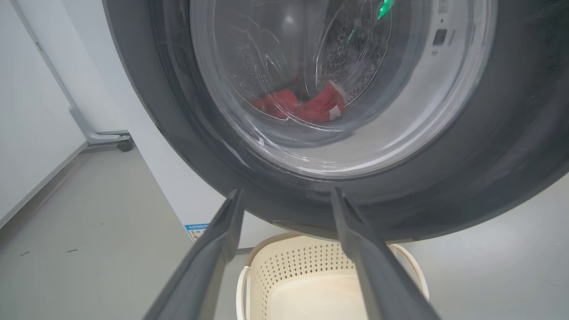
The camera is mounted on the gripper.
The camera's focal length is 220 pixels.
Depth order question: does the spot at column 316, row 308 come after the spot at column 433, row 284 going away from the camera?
No.

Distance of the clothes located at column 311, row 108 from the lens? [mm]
385 mm.

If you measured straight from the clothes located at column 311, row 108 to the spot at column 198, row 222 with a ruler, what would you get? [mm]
310 mm.

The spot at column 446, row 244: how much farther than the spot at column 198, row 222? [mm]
153 mm.

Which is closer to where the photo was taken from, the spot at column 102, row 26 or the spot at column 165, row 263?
The spot at column 102, row 26.

